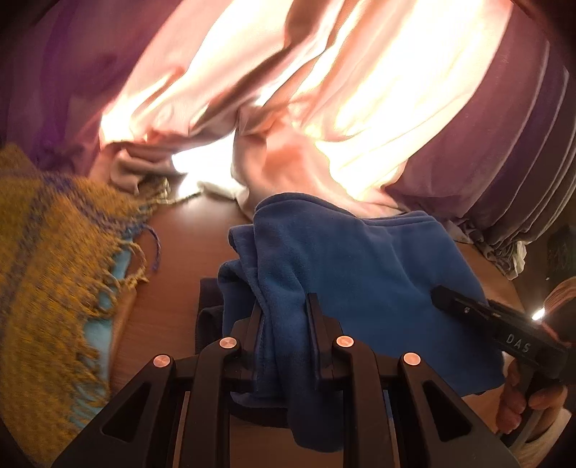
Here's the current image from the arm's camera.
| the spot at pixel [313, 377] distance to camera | 7.2 centimetres. |
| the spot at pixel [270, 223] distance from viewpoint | 11.5 centimetres. |
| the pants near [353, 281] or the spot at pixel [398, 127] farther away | The spot at pixel [398, 127]. |
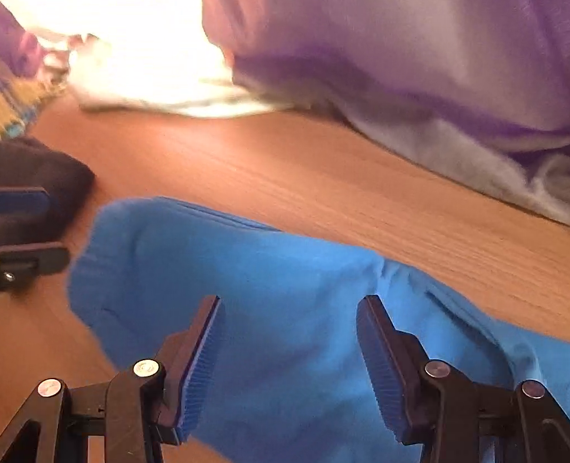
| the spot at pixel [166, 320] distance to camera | 25.1 centimetres. |
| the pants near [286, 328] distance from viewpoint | 24.6 centimetres. |
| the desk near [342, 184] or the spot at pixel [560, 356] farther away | The desk near [342, 184]. |
